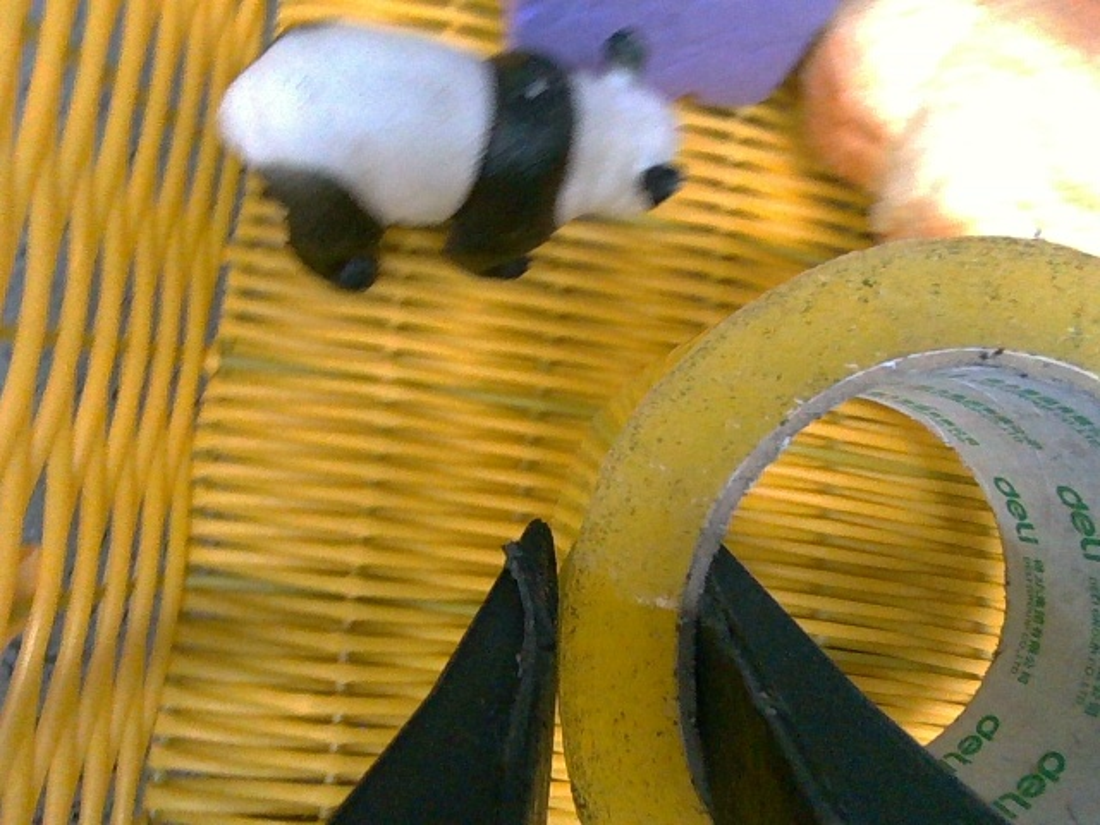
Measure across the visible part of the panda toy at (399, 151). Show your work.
True size ≈ 7.4 cm
Endpoints: (248, 165), (678, 128)
Size in pixels = sqrt((678 - 248)^2 + (165 - 128)^2) = 432 px
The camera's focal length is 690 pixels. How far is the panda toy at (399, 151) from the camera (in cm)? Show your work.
Depth = focal length * true size / size in pixels = 690 * 7.4 / 432 = 11.8 cm
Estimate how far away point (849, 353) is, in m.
0.085
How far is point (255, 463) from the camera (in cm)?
13.8
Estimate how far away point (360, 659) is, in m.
0.139
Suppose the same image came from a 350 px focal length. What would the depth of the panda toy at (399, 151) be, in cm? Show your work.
Depth = focal length * true size / size in pixels = 350 * 7.4 / 432 = 6.0 cm
